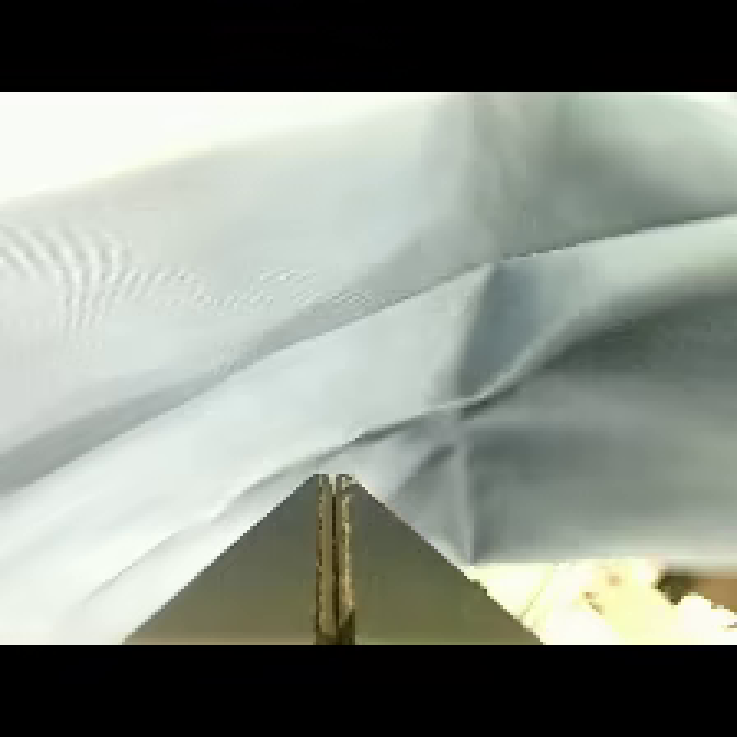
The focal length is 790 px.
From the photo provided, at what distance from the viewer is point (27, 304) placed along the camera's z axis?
0.18m

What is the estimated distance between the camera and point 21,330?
182 millimetres

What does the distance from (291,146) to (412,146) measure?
0.05 meters

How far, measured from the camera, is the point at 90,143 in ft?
0.59

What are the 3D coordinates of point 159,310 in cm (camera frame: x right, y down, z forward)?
(-4.8, -1.8, 20.5)

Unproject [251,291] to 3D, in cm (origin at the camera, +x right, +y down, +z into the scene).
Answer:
(-2.6, -2.6, 22.5)

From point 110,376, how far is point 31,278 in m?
0.03

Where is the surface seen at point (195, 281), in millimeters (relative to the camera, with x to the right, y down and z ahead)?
(-39, -27, 210)

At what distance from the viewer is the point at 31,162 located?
0.17 m

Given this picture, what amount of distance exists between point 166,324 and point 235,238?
30 mm

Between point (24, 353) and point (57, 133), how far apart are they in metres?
0.05

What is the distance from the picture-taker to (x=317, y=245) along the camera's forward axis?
0.24 m

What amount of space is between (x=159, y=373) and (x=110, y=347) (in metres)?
0.02

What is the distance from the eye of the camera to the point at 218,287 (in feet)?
0.71

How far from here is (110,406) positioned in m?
0.20

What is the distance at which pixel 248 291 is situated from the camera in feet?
0.73

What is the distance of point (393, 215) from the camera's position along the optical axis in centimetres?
25.4
